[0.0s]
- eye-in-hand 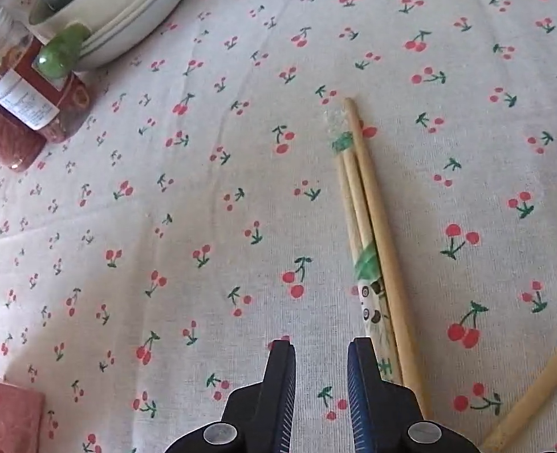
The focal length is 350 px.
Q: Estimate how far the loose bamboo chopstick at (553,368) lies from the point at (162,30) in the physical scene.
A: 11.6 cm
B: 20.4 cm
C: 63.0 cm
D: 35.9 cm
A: D
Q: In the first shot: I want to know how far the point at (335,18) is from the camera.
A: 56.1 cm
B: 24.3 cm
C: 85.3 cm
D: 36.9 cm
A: B
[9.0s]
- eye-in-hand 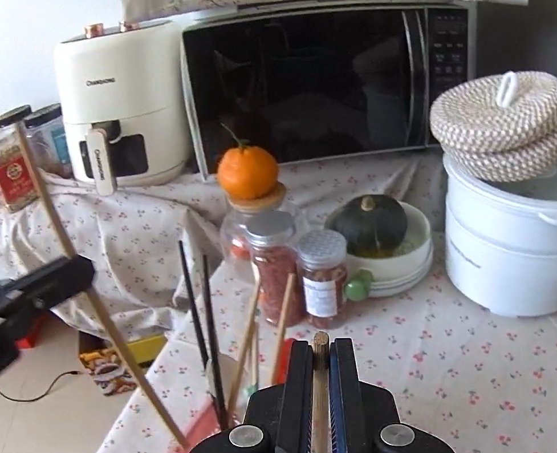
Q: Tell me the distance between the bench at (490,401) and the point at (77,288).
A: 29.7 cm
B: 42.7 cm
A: B
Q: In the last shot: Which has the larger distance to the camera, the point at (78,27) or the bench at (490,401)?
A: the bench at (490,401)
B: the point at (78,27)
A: B
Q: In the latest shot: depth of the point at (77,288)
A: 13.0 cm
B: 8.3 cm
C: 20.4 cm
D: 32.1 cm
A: C
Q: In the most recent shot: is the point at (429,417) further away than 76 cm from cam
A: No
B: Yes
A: A
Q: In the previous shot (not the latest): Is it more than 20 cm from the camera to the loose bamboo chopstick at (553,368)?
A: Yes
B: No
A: B
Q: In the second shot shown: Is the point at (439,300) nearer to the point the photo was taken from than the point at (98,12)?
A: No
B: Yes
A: B
